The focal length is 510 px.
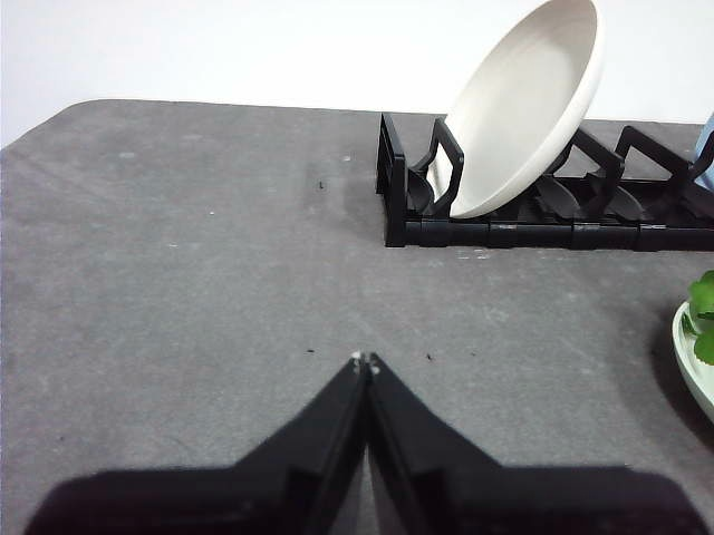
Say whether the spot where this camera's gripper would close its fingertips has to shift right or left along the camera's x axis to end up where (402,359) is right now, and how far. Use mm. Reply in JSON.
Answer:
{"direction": "right", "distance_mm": 23}

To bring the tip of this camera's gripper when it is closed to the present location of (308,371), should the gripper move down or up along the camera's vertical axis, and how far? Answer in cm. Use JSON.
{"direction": "down", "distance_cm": 3.5}

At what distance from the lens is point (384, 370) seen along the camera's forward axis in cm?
11.9

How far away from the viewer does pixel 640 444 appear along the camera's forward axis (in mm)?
273

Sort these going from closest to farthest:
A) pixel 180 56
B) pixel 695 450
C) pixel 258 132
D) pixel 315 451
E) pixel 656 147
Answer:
pixel 315 451, pixel 695 450, pixel 656 147, pixel 258 132, pixel 180 56

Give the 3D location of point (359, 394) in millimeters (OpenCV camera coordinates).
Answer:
(-1, 27, 109)

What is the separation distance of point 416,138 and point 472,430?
462mm

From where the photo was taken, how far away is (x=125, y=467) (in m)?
0.241

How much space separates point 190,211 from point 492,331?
282 mm

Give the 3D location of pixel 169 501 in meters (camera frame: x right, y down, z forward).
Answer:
(-0.020, 0.024, 0.053)

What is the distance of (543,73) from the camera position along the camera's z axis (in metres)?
0.434

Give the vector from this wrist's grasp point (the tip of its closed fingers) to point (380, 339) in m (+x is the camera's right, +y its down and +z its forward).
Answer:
(0.010, 0.020, 0.197)

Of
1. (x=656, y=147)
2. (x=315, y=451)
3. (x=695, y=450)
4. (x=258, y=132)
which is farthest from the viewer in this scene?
(x=258, y=132)

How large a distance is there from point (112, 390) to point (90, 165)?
1.073 feet

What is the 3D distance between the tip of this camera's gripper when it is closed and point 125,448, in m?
0.177

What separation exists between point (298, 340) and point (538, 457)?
154 millimetres

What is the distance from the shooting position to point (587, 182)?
50.3 cm

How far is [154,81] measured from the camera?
0.708 metres

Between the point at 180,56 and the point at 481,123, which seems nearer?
the point at 481,123

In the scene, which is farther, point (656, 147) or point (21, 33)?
point (21, 33)

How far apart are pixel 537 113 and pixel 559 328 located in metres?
0.183

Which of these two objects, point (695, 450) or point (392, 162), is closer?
point (695, 450)

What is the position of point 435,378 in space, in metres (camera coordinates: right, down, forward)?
(0.042, 0.066, 0.304)

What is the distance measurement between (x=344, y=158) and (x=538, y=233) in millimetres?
248

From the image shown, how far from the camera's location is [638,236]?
0.440 metres

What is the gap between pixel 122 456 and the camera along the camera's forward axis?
24.6 centimetres

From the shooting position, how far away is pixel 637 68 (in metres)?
0.751
